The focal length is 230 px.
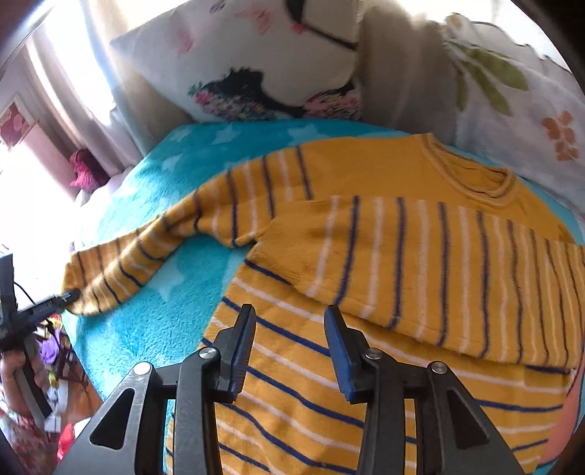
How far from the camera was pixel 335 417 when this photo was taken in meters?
0.12

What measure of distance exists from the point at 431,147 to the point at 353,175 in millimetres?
118

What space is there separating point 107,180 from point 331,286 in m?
1.28

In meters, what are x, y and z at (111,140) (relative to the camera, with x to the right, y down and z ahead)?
(-0.754, -0.469, 0.640)

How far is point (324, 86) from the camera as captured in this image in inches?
8.83

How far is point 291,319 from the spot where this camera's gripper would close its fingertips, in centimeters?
4.2

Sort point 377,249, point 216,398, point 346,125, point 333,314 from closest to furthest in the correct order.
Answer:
point 216,398 → point 333,314 → point 377,249 → point 346,125

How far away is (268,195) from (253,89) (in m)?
0.15

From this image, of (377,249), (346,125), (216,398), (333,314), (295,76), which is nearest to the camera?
(216,398)

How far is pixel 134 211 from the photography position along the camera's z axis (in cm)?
30.7

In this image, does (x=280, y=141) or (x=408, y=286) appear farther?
(x=280, y=141)

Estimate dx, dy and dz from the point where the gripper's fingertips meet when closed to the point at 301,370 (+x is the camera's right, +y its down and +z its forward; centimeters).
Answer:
(0.8, 4.9, 1.5)

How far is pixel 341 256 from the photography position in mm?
172

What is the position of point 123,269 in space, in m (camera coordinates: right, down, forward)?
(-0.202, 0.022, 0.219)

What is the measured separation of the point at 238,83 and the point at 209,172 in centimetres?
13.5

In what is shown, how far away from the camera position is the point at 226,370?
6.9 centimetres

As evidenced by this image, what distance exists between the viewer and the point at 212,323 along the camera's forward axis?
0.18 m

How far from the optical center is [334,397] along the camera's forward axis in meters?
0.13

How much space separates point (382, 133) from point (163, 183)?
345mm

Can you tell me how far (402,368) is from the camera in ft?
0.23

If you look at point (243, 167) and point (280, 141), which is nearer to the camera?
point (243, 167)

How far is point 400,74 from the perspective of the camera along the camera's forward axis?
0.21 metres

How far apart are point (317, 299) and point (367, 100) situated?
0.32 metres

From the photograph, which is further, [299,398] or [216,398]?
[299,398]

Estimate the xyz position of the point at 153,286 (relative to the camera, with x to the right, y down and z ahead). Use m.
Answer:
(-0.159, 0.041, 0.226)

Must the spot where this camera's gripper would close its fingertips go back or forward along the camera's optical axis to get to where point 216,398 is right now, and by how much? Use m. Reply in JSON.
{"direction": "back", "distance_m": 0.067}

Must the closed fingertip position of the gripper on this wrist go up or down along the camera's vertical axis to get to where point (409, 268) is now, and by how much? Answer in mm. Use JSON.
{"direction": "up", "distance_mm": 23}
